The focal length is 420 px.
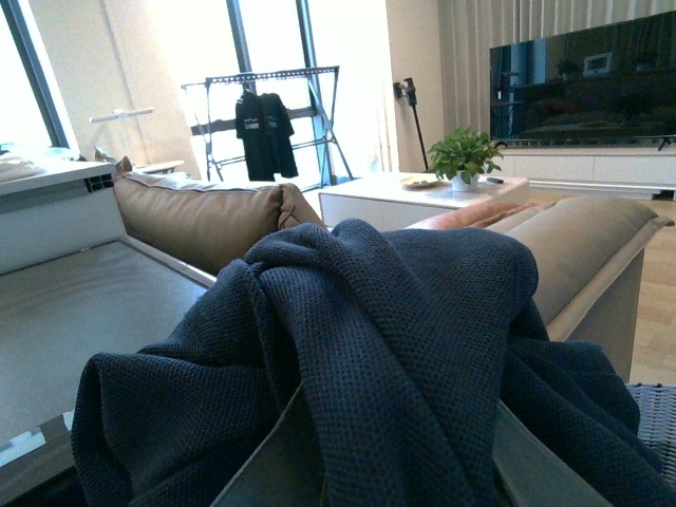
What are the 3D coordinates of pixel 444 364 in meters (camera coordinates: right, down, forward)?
(0.017, 0.017, 0.068)

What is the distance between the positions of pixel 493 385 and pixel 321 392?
0.029 meters

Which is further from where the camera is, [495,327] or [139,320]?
[139,320]

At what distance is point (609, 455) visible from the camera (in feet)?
0.280

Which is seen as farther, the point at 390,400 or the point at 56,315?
the point at 56,315

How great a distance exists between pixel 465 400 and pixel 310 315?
0.095 feet

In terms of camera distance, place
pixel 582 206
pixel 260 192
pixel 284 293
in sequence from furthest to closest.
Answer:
pixel 582 206 → pixel 260 192 → pixel 284 293

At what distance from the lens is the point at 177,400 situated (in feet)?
0.285

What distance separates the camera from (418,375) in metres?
0.065

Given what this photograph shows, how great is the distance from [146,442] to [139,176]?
1113 mm

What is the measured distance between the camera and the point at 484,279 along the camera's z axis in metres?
0.088

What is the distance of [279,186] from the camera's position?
0.675m

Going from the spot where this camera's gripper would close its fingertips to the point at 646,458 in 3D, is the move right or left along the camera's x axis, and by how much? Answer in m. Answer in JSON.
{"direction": "right", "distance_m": 0.063}

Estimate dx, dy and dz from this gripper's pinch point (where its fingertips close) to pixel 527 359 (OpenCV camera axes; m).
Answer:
(0.038, 0.007, 0.005)

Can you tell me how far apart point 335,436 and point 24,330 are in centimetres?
44.8

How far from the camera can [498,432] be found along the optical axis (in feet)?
0.215

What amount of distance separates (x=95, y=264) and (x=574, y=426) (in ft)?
1.965

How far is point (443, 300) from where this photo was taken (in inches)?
3.18

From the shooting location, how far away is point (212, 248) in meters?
0.750

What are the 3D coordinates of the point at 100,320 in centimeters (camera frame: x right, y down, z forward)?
(-22.1, 5.7, 39.2)

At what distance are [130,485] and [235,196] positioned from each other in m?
0.673

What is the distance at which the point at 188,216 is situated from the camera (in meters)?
0.802

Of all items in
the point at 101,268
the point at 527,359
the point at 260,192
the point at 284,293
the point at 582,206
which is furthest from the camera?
the point at 582,206

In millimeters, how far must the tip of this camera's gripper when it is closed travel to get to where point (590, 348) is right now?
66

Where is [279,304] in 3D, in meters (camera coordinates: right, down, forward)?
(-0.011, 0.009, 0.083)

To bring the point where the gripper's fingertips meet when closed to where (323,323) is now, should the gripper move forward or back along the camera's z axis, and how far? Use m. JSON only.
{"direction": "back", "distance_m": 0.030}
